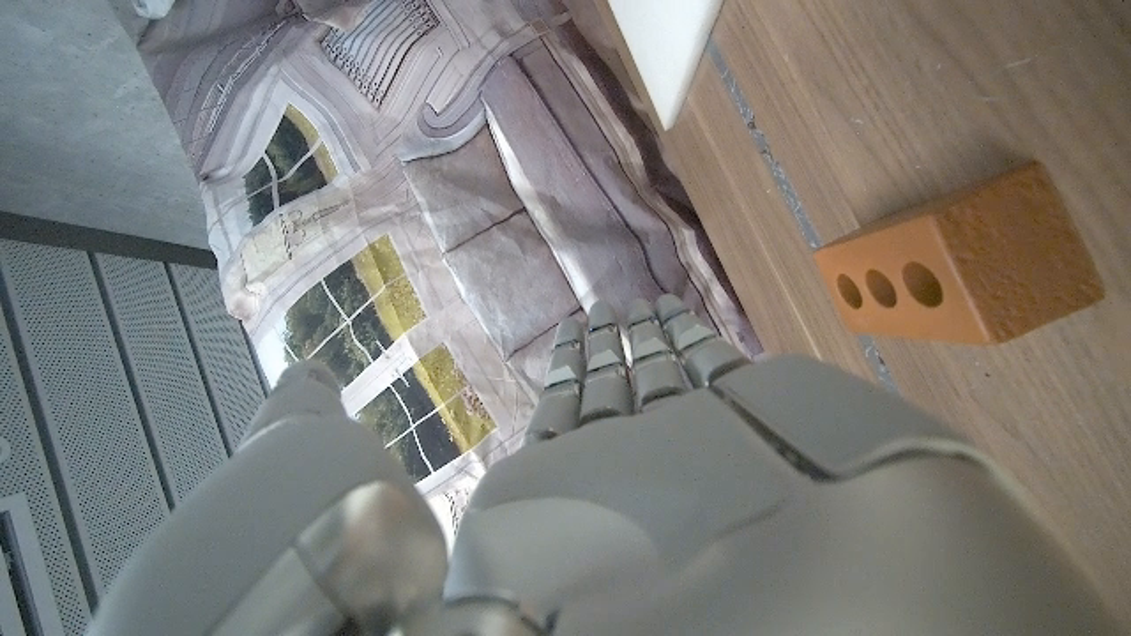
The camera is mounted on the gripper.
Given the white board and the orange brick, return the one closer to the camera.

orange brick

